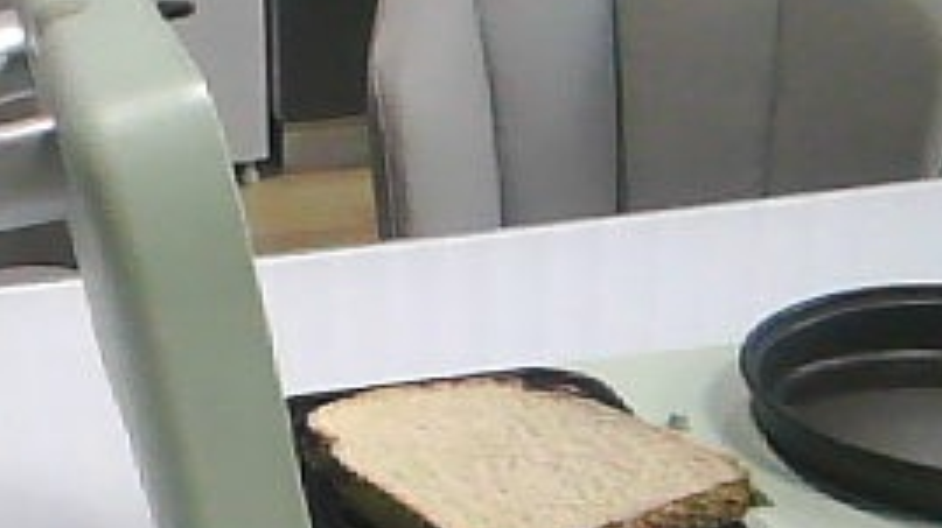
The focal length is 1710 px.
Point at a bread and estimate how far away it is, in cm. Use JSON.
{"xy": [523, 484], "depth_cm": 54.7}
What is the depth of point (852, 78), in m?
1.373
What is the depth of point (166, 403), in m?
0.359
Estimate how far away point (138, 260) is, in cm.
34.3
